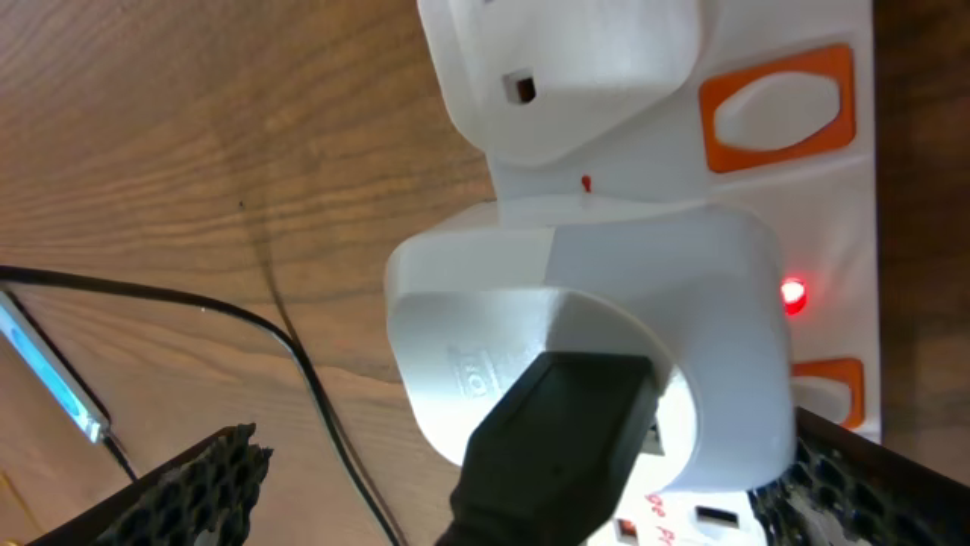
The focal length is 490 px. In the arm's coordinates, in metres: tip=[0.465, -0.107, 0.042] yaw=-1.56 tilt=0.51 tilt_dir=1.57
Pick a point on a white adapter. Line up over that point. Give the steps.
White adapter: at (608, 304)
Where the gripper would land: (479, 451)
Offset right in the picture ≈ 0.022 m
Offset up in the picture ≈ 0.040 m
Picture right, in the arm's axes = (cos(yaw), sin(yaw)) = (cos(-1.56), sin(-1.56)) = (0.011, -1.000)
Picture up, in the arm's axes = (-sin(yaw), cos(yaw)) = (1.000, 0.011)
Move = offset right * picture right + offset up * picture up = 0.022 * (0.011, -1.000) + 0.040 * (1.000, 0.011) = (0.040, -0.022) m
Goal = tip + move = (0.465, -0.107) + (0.040, -0.022) = (0.505, -0.129) m
Distance to move = sqrt(0.040^2 + (-0.022)^2) = 0.046 m
Lined up to begin with (within 0.02 m)? 0.046 >= 0.02, so no
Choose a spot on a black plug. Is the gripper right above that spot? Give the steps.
Black plug: at (561, 440)
Where the gripper would land: (479, 451)
Offset right in the picture ≈ 0.023 m
Offset up in the picture ≈ 0.033 m
Picture right, in the arm's axes = (cos(yaw), sin(yaw)) = (cos(-1.56), sin(-1.56)) = (0.011, -1.000)
Picture up, in the arm's axes = (-sin(yaw), cos(yaw)) = (1.000, 0.011)
Move = offset right * picture right + offset up * picture up = 0.023 * (0.011, -1.000) + 0.033 * (1.000, 0.011) = (0.033, -0.023) m
Goal = tip + move = (0.465, -0.107) + (0.033, -0.023) = (0.498, -0.130) m
Distance to move = sqrt(0.033^2 + (-0.023)^2) = 0.040 m
Lined up (within 0.02 m)? 0.040 >= 0.02, so no
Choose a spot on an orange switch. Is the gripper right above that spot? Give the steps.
Orange switch: at (773, 111)
Where the gripper would land: (479, 451)
Offset right in the picture ≈ 0.037 m
Offset up in the picture ≈ 0.063 m
Picture right, in the arm's axes = (cos(yaw), sin(yaw)) = (cos(-1.56), sin(-1.56)) = (0.011, -1.000)
Picture up, in the arm's axes = (-sin(yaw), cos(yaw)) = (1.000, 0.011)
Move = offset right * picture right + offset up * picture up = 0.037 * (0.011, -1.000) + 0.063 * (1.000, 0.011) = (0.063, -0.036) m
Goal = tip + move = (0.465, -0.107) + (0.063, -0.036) = (0.528, -0.143) m
Distance to move = sqrt(0.063^2 + (-0.036)^2) = 0.073 m
Lined up (within 0.02 m)? 0.073 >= 0.02, so no
